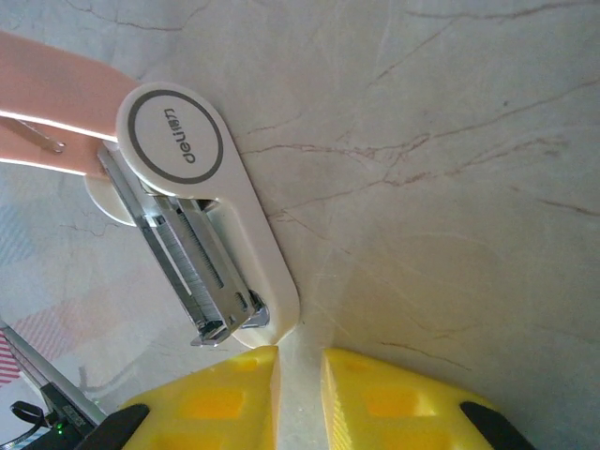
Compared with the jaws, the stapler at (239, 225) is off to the left.
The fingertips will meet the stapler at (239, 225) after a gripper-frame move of 0.014 m left, 0.036 m up and 0.007 m forward.
